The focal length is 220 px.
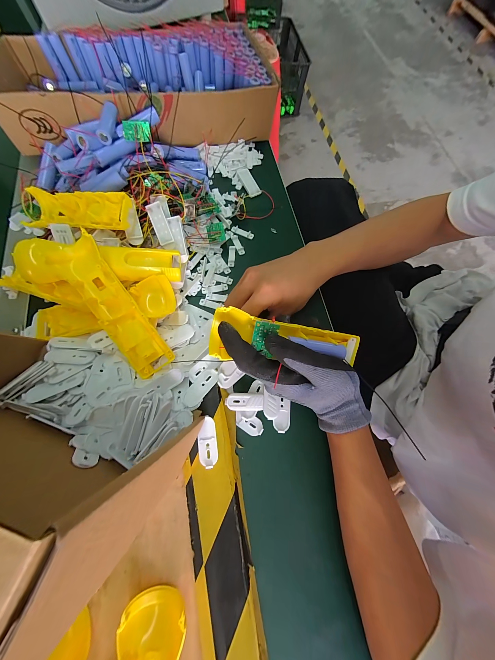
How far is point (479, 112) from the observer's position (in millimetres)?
1569

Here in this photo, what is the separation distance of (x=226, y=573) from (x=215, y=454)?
0.331ft

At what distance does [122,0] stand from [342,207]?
54.6 centimetres

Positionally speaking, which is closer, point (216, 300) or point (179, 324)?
point (179, 324)

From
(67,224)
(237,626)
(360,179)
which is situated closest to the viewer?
(237,626)

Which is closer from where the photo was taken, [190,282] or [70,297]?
[70,297]

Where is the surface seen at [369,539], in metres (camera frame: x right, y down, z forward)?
(0.104, 0.180, 0.188)

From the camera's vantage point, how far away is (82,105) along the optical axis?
30.1cm

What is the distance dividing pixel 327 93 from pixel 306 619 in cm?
249.9

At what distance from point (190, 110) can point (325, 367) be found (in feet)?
1.405

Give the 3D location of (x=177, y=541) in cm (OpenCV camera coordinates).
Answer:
(-6.8, 20.3, 21.1)

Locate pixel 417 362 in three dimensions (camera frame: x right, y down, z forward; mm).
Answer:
(266, 51, 342)

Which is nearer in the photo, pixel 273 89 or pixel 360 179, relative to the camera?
pixel 273 89

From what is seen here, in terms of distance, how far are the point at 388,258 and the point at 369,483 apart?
28.5cm

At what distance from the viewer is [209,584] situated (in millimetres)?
200

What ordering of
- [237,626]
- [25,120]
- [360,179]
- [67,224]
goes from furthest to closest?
[360,179] > [25,120] > [67,224] > [237,626]

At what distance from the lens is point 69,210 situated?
11.18 inches

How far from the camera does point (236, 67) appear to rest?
35.6cm

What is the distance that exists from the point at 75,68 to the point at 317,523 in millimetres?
788

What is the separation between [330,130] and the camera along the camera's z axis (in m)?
1.550

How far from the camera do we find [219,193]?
14.57 inches

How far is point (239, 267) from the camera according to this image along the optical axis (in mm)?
330

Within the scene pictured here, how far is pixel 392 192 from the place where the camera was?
1382 millimetres
